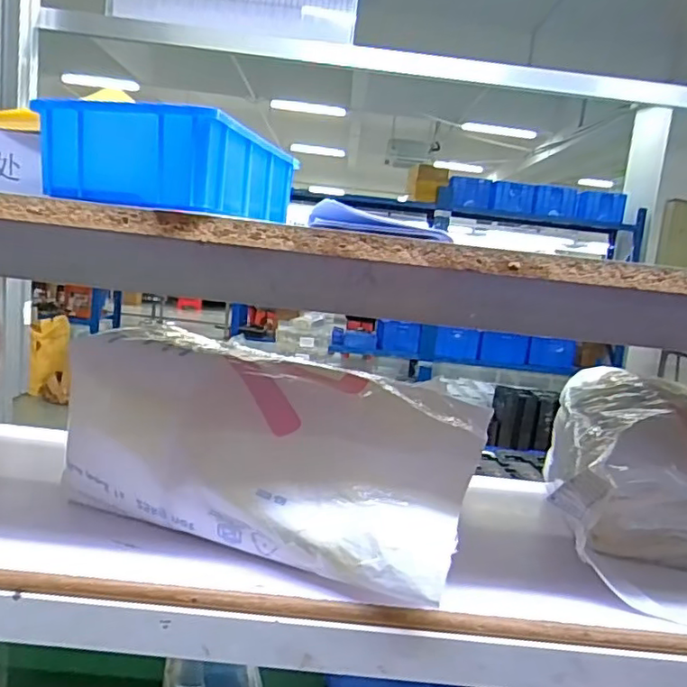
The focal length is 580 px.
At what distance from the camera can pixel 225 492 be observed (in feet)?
1.481

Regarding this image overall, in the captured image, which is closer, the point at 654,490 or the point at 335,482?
the point at 335,482

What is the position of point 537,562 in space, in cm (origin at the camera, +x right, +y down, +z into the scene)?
(21.0, 23.7, 62.7)

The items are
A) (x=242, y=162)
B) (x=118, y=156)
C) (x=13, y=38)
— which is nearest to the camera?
(x=118, y=156)

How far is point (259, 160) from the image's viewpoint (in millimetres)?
447

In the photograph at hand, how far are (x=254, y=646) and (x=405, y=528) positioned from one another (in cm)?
14.4

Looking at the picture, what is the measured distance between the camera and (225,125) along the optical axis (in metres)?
0.376

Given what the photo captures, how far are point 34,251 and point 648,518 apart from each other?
1.760 ft

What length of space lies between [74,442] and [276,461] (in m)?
0.196

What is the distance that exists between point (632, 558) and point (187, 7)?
78.1cm

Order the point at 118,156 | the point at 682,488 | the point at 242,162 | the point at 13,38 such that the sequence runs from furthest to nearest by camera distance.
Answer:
the point at 13,38
the point at 682,488
the point at 242,162
the point at 118,156

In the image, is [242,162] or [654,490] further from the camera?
[654,490]

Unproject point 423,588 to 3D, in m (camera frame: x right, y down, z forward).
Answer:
(0.055, 0.168, 0.398)

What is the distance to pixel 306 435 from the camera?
46.3 cm

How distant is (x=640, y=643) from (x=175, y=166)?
18.42 inches

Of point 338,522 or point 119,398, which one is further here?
point 119,398

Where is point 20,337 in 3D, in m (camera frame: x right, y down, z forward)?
(-0.420, -0.008, 0.753)

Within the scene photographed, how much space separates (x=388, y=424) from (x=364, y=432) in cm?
2.0

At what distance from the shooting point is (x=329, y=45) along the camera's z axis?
715 mm

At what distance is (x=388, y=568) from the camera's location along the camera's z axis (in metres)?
0.408

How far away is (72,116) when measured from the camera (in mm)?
378

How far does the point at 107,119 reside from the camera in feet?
1.232

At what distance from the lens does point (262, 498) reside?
439 millimetres
